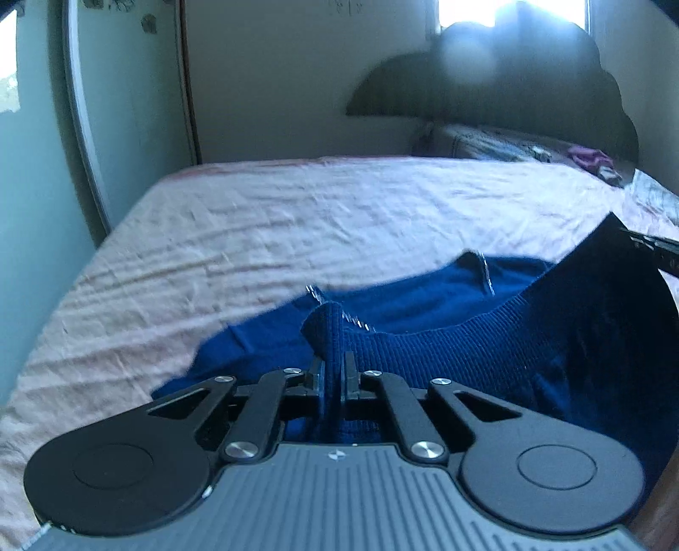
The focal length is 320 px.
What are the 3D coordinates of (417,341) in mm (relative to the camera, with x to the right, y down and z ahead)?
(46, 33, 170)

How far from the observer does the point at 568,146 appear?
1.24 meters

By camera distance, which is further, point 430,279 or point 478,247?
point 478,247

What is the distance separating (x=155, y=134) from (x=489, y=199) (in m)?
1.14

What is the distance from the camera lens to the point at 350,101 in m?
1.27

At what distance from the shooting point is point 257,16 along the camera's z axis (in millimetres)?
993

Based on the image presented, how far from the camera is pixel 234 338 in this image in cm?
24.3

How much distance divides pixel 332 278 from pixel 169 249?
22.2cm

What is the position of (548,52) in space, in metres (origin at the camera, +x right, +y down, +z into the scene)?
(1.129, -1.216, 1.024)

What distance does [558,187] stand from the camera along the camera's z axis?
0.59 m

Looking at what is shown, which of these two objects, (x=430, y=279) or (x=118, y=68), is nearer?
(x=430, y=279)

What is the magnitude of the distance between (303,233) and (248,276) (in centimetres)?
10.6

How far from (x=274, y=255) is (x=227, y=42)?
133.0 centimetres

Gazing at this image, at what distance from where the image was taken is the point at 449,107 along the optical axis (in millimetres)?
1284

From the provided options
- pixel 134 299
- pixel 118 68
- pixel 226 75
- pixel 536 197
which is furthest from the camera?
pixel 226 75

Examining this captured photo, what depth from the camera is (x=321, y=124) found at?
1.34 m

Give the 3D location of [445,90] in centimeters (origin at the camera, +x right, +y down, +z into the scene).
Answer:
(52.9, -91.7, 123.4)

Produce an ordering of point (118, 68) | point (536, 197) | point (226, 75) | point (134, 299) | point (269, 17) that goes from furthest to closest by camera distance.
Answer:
point (226, 75), point (269, 17), point (118, 68), point (536, 197), point (134, 299)

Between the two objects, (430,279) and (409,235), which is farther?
(409,235)

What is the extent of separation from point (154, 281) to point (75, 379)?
0.15 m

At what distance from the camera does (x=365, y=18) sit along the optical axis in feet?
3.38

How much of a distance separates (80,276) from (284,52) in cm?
129.4

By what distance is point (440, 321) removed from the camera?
0.27 meters
